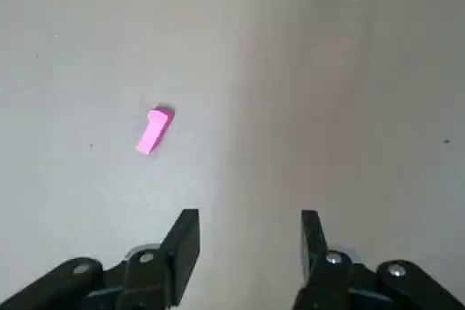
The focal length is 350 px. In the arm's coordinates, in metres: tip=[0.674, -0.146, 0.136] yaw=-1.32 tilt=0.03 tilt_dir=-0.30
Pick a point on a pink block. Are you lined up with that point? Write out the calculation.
Pink block: pixel (159, 116)
Going straight down, the gripper lands at: (260, 157)
Offset right in the picture ≈ -0.079 m
Offset up in the picture ≈ 0.036 m
Picture right, in the arm's axes = (cos(yaw), sin(yaw)) = (cos(-1.32), sin(-1.32)) = (0.248, -0.969)
Picture up, in the arm's axes = (-sin(yaw), cos(yaw)) = (0.969, 0.248)
Move = offset right × picture right + offset up × picture up = -0.079 × (0.248, -0.969) + 0.036 × (0.969, 0.248) = (0.015, 0.085) m
Goal = tip + move = (0.674, -0.146) + (0.015, 0.085) = (0.689, -0.061) m
Length of the move = √(0.015² + 0.085²) = 0.086 m
Lined up (within 0.02 m)? 0.086 ≥ 0.02, so no
